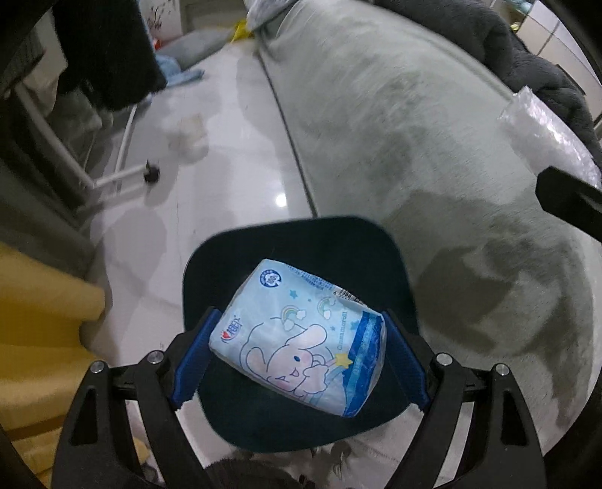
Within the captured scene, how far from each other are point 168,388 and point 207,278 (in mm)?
154

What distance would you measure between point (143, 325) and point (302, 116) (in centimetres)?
57.2

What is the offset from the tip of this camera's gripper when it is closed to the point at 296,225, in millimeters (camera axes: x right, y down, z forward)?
(-2, -59, 101)

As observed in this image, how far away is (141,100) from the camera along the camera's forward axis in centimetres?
26.4

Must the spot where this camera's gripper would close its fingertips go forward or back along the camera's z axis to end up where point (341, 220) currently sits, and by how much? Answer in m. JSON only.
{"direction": "forward", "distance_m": 0.105}

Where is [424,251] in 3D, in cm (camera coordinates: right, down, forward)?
(11.7, 0.2, 19.3)

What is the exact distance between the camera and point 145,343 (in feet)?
1.32

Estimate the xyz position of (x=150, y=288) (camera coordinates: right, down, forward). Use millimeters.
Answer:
(-340, 90, 444)

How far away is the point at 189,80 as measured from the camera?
68.9 cm

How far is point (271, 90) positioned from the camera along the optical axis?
0.71 m

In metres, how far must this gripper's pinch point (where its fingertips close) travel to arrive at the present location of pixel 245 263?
0.10

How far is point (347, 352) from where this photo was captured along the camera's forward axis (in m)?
0.09

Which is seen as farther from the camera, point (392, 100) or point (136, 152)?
point (136, 152)

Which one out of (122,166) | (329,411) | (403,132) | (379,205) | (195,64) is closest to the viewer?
(329,411)

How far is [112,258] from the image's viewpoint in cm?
44.7

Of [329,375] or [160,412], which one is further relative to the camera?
[329,375]

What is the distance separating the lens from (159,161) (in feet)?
1.81

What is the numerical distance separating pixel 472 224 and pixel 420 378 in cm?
13.6

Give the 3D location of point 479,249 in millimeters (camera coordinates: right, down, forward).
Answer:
(138, 1, 138)

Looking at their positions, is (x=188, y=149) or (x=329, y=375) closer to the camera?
(x=329, y=375)

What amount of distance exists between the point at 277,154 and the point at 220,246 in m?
0.47

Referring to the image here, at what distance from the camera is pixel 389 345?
0.322 ft

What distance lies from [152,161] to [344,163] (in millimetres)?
575

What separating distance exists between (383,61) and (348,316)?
275 millimetres

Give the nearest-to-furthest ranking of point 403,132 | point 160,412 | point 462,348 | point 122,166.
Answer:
point 160,412 < point 462,348 < point 403,132 < point 122,166

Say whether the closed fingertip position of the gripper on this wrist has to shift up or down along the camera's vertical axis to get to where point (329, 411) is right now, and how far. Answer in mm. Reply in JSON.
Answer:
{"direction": "down", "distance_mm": 33}

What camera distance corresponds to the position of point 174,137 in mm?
586
